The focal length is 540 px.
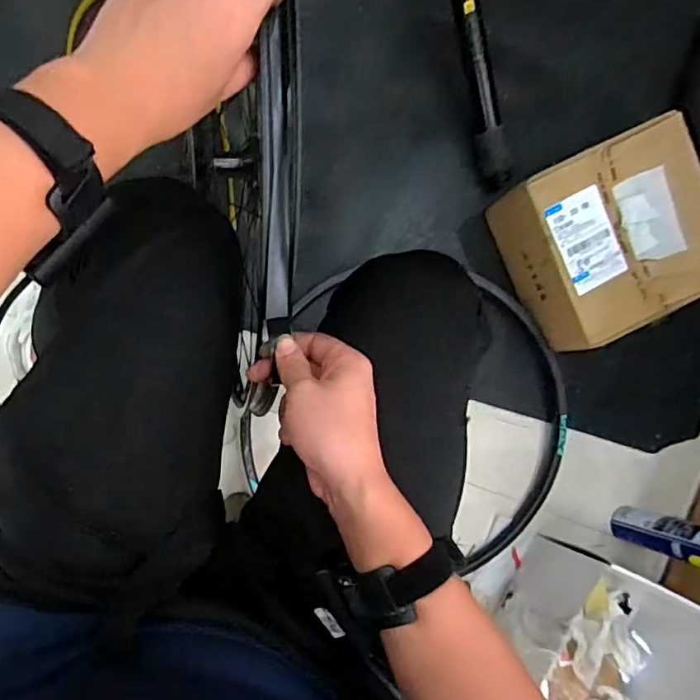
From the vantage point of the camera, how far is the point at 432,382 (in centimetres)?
47.7

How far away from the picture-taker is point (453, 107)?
0.97 m

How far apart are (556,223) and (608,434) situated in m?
0.43

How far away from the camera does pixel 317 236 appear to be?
3.209ft

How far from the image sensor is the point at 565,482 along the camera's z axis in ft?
3.68

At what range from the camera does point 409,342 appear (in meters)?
0.48

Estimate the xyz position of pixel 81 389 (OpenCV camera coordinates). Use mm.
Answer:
(-206, 30, 383)

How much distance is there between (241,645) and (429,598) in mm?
126

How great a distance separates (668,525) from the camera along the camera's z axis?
0.99 metres

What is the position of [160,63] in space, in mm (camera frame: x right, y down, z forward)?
(-104, -148, 302)

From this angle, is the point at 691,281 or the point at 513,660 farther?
the point at 691,281

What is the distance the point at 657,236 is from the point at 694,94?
36.9 cm

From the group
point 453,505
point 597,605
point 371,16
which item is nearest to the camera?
point 453,505

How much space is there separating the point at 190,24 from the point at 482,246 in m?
0.81

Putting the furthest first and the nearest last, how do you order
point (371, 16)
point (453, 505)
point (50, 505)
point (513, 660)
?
point (371, 16)
point (453, 505)
point (50, 505)
point (513, 660)

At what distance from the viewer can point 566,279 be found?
93.2cm

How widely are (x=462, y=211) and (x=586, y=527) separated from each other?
24.86 inches

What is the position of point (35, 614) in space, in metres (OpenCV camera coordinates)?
(-0.215, 0.180, 0.313)

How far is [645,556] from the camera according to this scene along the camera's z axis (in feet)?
3.57

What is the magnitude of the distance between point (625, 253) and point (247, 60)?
30.39 inches

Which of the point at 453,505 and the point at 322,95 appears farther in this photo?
the point at 322,95

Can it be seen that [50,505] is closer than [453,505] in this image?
Yes

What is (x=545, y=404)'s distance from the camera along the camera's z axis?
102.7cm
